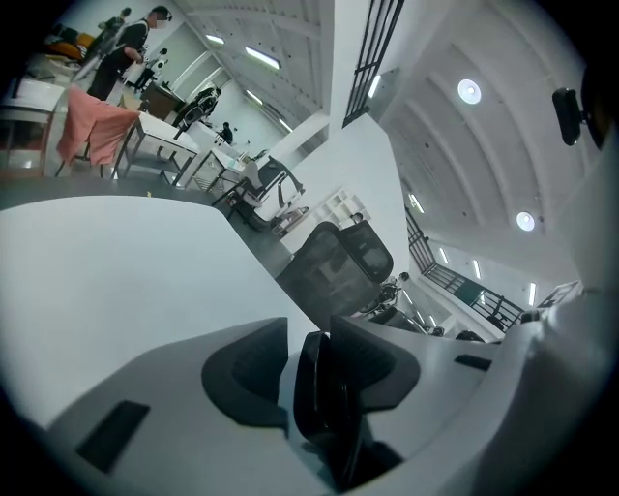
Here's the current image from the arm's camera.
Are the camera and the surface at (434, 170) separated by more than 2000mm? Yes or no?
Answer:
yes
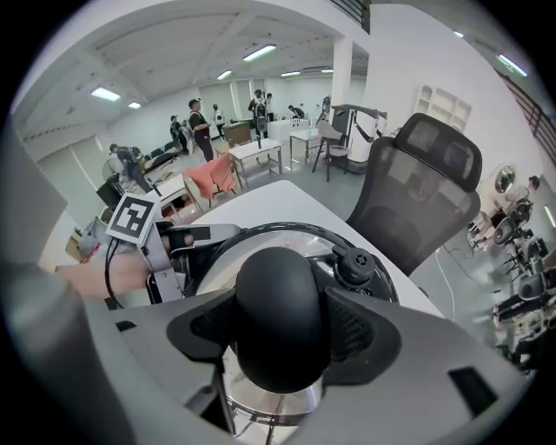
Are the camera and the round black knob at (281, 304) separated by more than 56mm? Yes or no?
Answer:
yes
